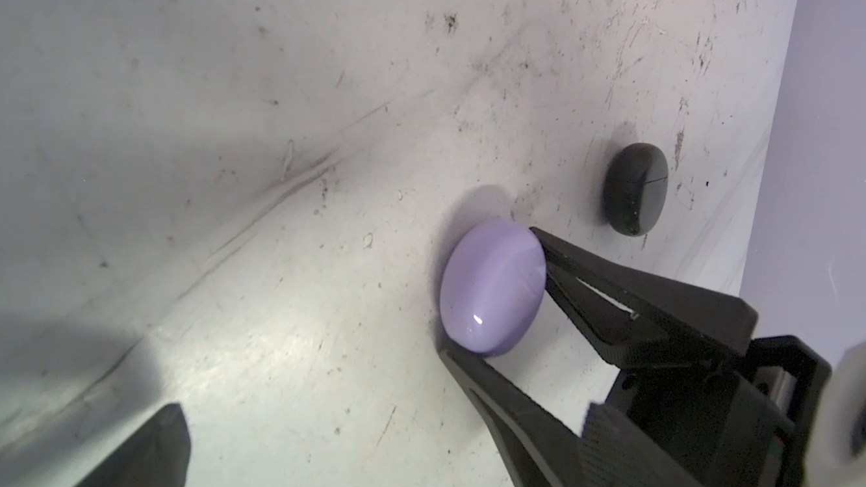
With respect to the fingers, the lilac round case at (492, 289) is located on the right.
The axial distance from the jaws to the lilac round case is 60 millimetres.
